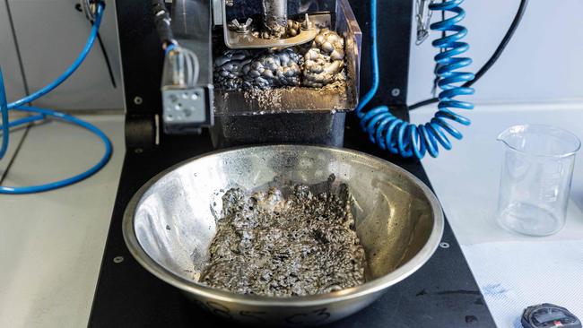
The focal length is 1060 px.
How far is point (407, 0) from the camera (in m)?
1.314
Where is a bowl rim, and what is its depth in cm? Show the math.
Position in the image: (283, 300)
Opposite edges: (127, 246), (439, 241)
Size in the image = √((439 − 127)² + (246 − 241)²) = 312 px
Physical size ≈ 29.2 cm
Depth = focal length × physical size ÷ size in the image = 1060 × 29.2 ÷ 312 = 99.2 cm
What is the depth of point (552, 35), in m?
1.462
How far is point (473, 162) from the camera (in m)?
1.392
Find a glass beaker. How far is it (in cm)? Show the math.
Position in the image: (535, 178)
Opposite edges: (528, 234), (543, 125)
Size in the image = √((543 − 528)² + (234 − 125)²) = 110 px
Physical size ≈ 13.4 cm
Depth = focal length × physical size ÷ size in the image = 1060 × 13.4 ÷ 110 = 129.1 cm
